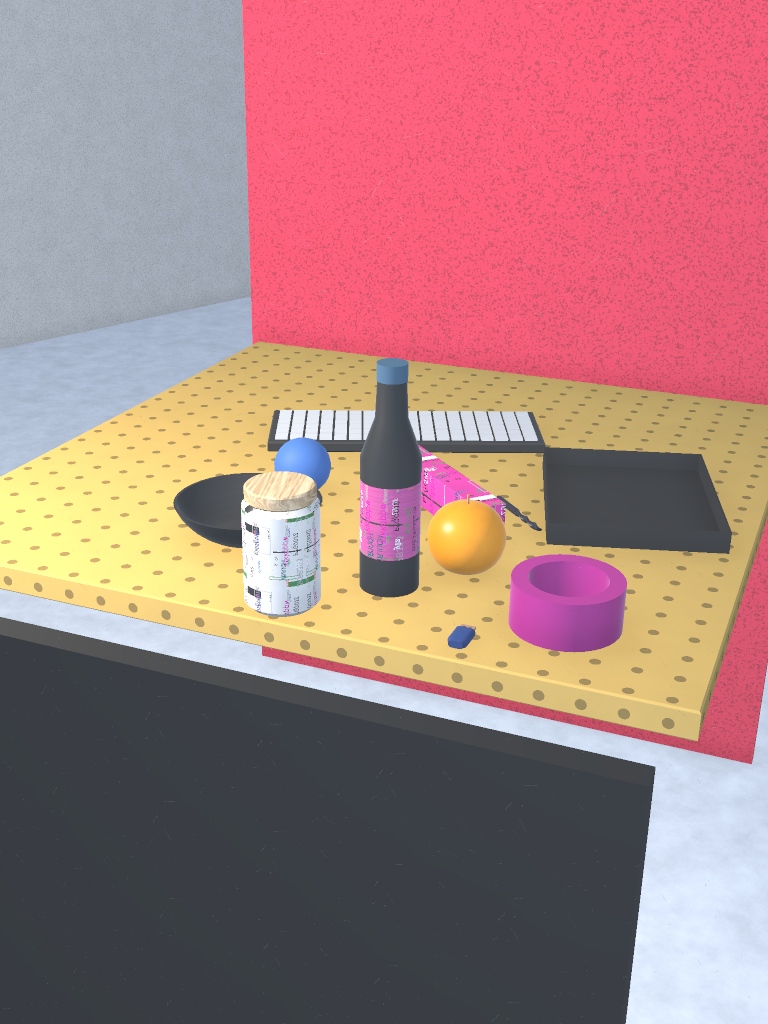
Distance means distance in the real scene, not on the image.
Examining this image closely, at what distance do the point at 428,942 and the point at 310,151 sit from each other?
1433mm

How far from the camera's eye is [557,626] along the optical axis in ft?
3.677

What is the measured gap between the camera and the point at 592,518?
140.4 centimetres

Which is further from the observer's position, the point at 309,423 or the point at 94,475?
the point at 309,423

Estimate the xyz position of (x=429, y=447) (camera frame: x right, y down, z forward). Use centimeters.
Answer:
(5.9, -8.3, 159.8)

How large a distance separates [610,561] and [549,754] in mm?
639

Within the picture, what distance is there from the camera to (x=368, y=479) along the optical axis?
3.887ft

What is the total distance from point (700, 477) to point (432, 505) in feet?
1.160

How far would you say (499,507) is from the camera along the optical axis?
1328mm

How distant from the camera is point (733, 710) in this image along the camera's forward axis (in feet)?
6.556

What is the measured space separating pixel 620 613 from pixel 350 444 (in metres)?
0.553

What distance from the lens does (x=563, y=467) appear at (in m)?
1.551

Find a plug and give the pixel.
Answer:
[461,636]

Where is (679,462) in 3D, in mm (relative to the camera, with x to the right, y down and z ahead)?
(367, -62, 1543)

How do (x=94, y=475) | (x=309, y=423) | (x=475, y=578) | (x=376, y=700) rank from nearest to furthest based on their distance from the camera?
(x=475, y=578) → (x=94, y=475) → (x=309, y=423) → (x=376, y=700)

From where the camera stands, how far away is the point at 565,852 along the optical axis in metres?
0.700

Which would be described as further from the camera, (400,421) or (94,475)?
(94,475)

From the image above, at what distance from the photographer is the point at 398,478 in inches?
46.28
